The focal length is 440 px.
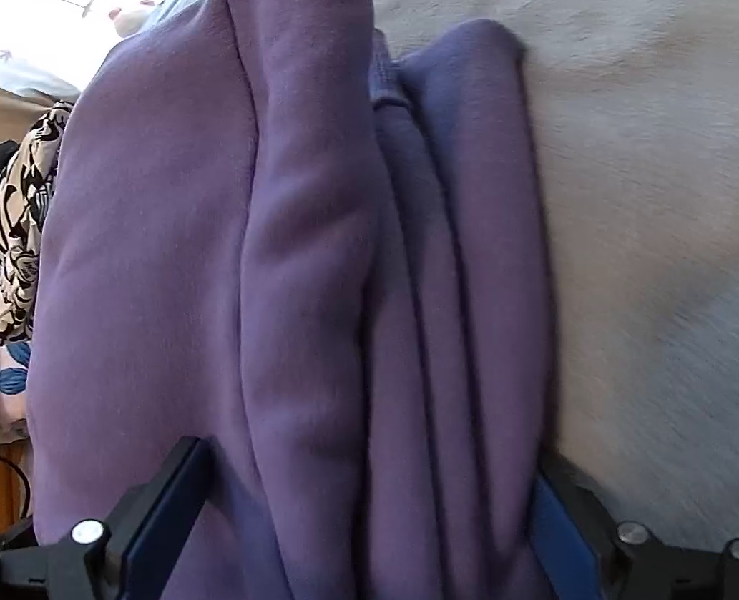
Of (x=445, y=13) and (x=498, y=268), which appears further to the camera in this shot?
(x=445, y=13)

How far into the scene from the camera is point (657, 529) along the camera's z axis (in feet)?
0.240

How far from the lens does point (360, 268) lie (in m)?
0.088

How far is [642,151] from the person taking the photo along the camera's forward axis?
0.308 ft

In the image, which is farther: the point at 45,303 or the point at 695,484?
the point at 45,303

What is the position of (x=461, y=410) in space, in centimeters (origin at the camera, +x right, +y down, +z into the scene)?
(2.1, 2.4, 9.4)

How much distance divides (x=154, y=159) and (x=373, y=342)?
0.286 feet

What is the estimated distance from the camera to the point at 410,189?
4.27 inches

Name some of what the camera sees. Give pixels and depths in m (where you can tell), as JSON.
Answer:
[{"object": "sweatshirt", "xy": [284, 259], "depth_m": 0.087}, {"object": "grey bedspread", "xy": [713, 116]}]

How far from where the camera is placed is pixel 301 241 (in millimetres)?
87

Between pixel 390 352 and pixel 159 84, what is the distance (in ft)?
0.357

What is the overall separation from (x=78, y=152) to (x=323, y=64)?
0.376 feet

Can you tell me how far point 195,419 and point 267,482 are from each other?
0.032 meters

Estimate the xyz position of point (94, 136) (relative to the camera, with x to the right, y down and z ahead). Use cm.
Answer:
(-10.1, -6.2, 13.1)

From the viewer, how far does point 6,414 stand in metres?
0.726

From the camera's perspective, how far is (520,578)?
8.6 centimetres

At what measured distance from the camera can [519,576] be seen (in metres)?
0.087

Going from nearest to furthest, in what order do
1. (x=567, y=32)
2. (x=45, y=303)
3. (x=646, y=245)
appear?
(x=646, y=245) < (x=567, y=32) < (x=45, y=303)
